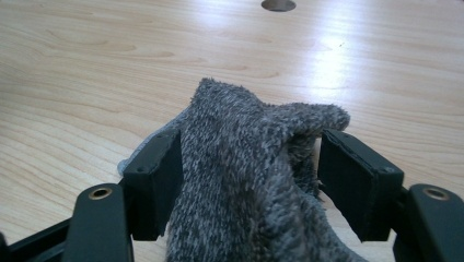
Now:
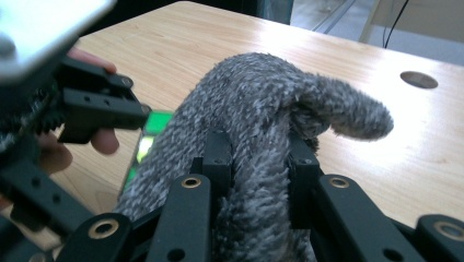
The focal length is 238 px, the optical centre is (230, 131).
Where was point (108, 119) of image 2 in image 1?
moved
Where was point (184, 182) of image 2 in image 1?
on the gripper
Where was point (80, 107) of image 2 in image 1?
out of view
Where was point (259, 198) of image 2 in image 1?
moved
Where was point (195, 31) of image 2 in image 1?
out of view
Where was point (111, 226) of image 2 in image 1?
on the gripper
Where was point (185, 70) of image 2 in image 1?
[14, 32]
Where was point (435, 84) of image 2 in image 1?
[293, 6]
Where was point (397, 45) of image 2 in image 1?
out of view
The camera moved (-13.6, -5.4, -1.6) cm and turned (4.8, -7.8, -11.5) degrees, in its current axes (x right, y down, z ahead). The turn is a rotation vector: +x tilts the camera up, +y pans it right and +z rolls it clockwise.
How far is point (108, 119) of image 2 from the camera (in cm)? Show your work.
Match in image 1: it moved, so can't triangulate
Depth by eye ≈ 13.8 cm
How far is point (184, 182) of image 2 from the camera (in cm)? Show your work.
Match in image 1: it moves with the camera, so can't triangulate
Depth by eye ≈ 7.2 cm
